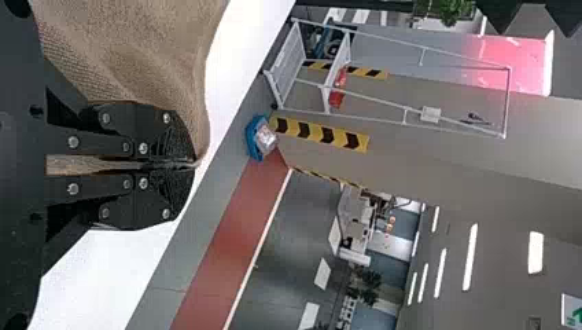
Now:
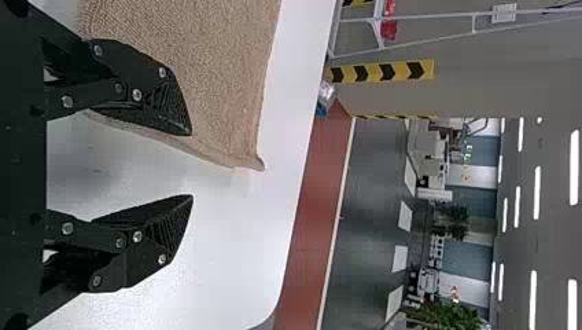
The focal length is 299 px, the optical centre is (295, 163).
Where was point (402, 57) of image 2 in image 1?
[343, 126]
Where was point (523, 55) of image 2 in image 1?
[439, 154]
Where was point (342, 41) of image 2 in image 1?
[293, 97]
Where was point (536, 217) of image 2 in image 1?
[436, 296]
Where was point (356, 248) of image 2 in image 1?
[264, 300]
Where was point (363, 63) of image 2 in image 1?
[307, 122]
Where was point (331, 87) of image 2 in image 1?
[273, 135]
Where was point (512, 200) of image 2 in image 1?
[420, 275]
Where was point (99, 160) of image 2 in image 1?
out of view
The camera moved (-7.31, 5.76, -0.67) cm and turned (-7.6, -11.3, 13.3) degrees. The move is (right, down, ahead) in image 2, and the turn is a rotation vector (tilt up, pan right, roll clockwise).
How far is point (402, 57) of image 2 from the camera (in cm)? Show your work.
Match in image 1: (343, 126)
Lens distortion: small
Corrected for the turn = (343, 126) rotated by (7.6, 11.3, -13.3) degrees = (393, 64)
Disparity in x = 393 − 402 = -9 px, too small to triangulate
Depth by eye ≈ 202.8 cm
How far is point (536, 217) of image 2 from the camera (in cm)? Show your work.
Match in image 1: (436, 296)
Lens distortion: small
Corrected for the turn = (436, 296) rotated by (7.6, 11.3, -13.3) degrees = (534, 220)
Disparity in y = 220 − 217 = 3 px, too small to triangulate
Depth by eye ≈ 667.2 cm
